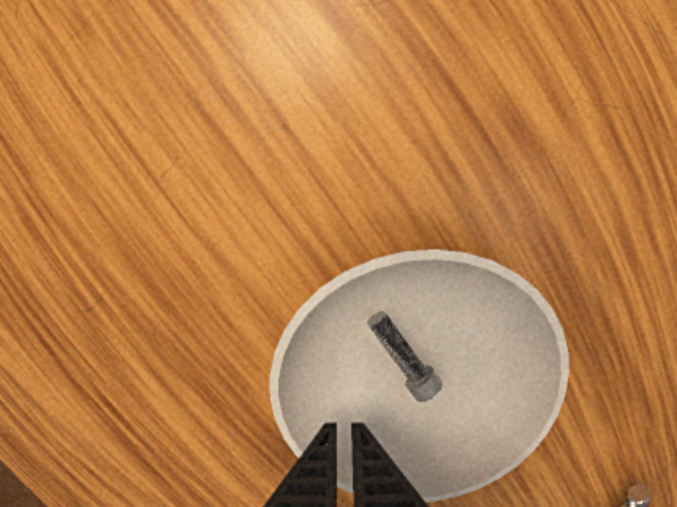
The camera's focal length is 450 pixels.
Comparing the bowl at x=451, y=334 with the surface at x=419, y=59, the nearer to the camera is the surface at x=419, y=59.
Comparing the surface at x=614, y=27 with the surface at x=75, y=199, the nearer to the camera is the surface at x=614, y=27.
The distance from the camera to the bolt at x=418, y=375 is 6 in.
